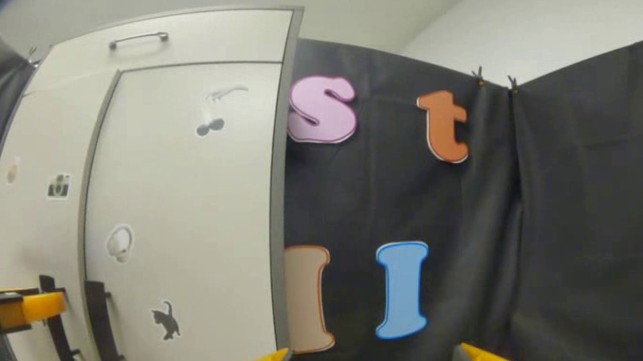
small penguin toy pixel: small penguin toy not found
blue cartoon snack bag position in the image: not in frame
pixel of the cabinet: x=190, y=39
